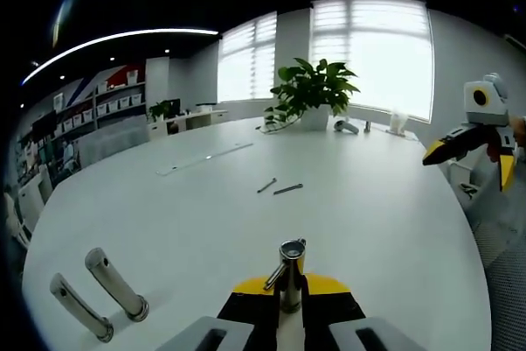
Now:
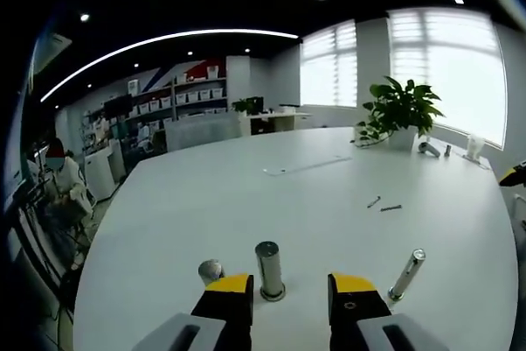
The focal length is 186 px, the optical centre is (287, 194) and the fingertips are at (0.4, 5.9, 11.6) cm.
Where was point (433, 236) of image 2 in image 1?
[350, 214]
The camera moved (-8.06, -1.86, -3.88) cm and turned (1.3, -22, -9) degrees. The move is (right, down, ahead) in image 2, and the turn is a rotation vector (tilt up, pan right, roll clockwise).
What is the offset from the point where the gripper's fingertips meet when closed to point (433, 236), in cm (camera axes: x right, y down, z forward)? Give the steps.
Match in image 1: (350, 214)
Lens distortion: too large to triangulate
Depth by eye ≈ 22.6 cm
Right of the camera ≈ 23.7 cm
Down from the camera ≈ 6.8 cm
Offset = (right, down, depth) − fingertips = (23.7, 6.8, 22.6) − (0.4, 5.9, 11.6) = (23.3, 0.9, 11.0) cm
Between the fingers? no
